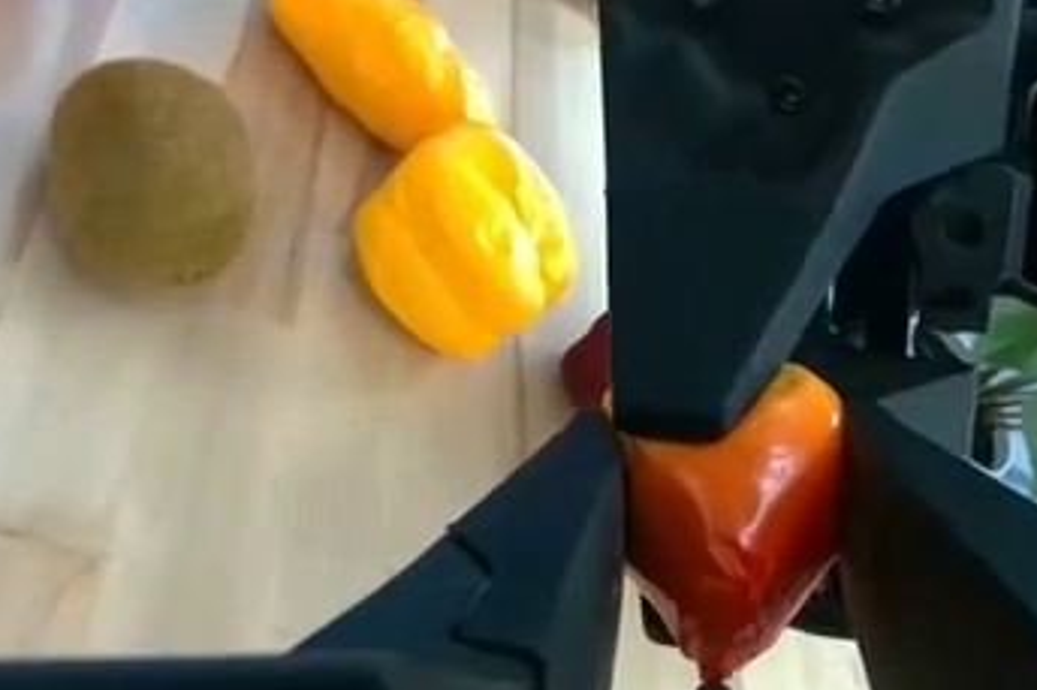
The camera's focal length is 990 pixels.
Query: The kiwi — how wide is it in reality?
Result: approx. 5.9 centimetres
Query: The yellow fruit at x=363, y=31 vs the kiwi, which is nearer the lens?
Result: the kiwi
